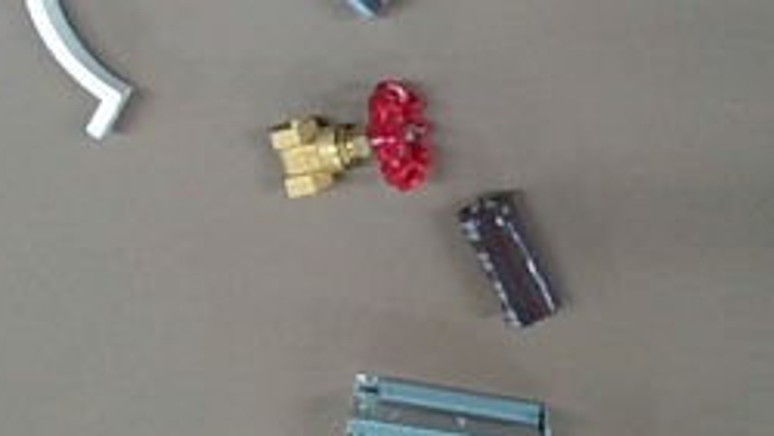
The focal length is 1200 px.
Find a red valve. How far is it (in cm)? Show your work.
Position in the image: (397, 134)
Edge pixels: (400, 85), (400, 190)
Apparent span = 190 - 85 = 105 px
True span ~ 4.9 cm
Distance = focal length * true span / apparent span = 1200 * 4.9 / 105 = 56.0 cm
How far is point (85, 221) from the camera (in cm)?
61.6
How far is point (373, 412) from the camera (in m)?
0.60
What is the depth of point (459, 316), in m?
0.61
